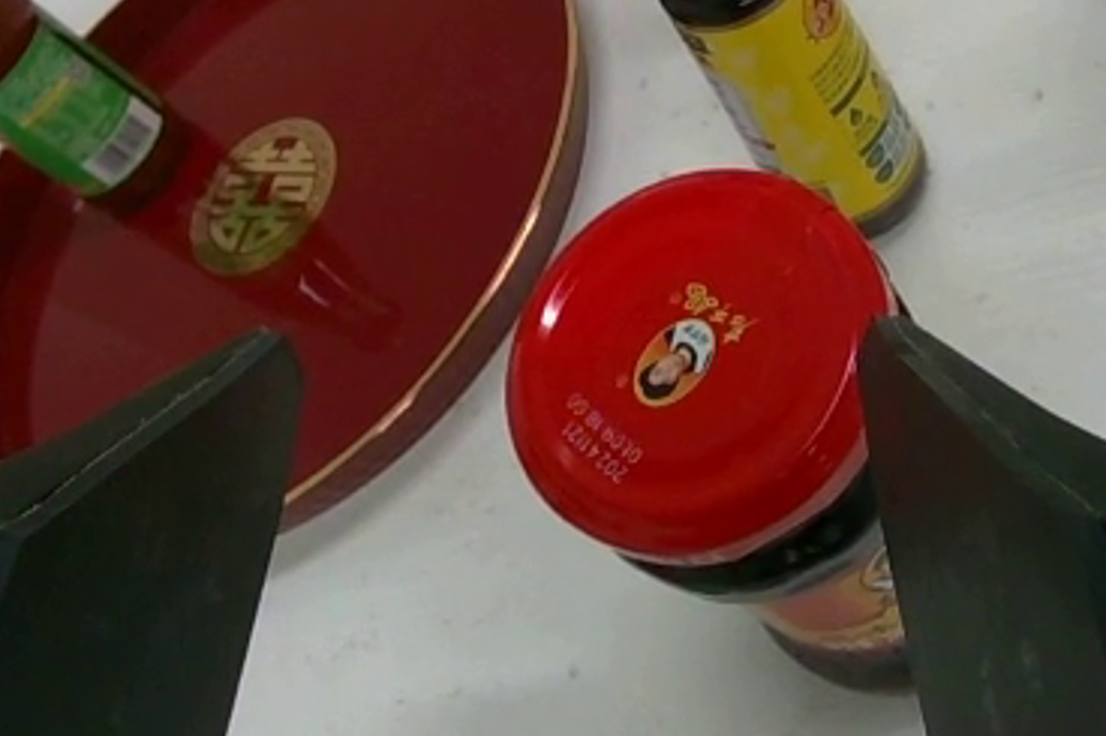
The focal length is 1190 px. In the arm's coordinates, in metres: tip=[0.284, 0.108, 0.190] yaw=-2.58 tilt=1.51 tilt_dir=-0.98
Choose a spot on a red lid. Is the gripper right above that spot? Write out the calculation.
Red lid: at (686, 419)
Going straight down, the gripper lands at: (698, 457)
Error right in the image: about -0.002 m
Error up in the image: about 0.007 m
Image right, in the arm's axes = (cos(yaw), sin(yaw)) = (cos(-2.58), sin(-2.58)) = (-0.846, -0.533)
Image up, in the arm's axes = (-sin(yaw), cos(yaw)) = (0.533, -0.846)
Move = error right * image right + error up * image up = -0.002 * (-0.846, -0.533) + 0.007 * (0.533, -0.846) = (0.005, -0.005) m
Goal = tip + move = (0.284, 0.108) + (0.005, -0.005) = (0.289, 0.103) m
Length of the move = sqrt(0.005^2 + (-0.005)^2) = 0.007 m
Lined up (within 0.02 m)? 0.007 < 0.02, so yes
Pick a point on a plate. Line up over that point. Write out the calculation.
Plate: at (365, 52)
Going straight down, the gripper lands at: (698, 457)
Error right in the image: about -0.187 m
Error up in the image: about 0.260 m
Image right, in the arm's axes = (cos(yaw), sin(yaw)) = (cos(-2.58), sin(-2.58)) = (-0.846, -0.533)
Image up, in the arm's axes = (-sin(yaw), cos(yaw)) = (0.533, -0.846)
Move = error right * image right + error up * image up = -0.187 * (-0.846, -0.533) + 0.260 * (0.533, -0.846) = (0.297, -0.120) m
Goal = tip + move = (0.284, 0.108) + (0.297, -0.120) = (0.581, -0.012) m
Length of the move = sqrt(0.297^2 + (-0.120)^2) = 0.320 m
Lined up to begin with (within 0.02 m)? 0.320 >= 0.02, so no
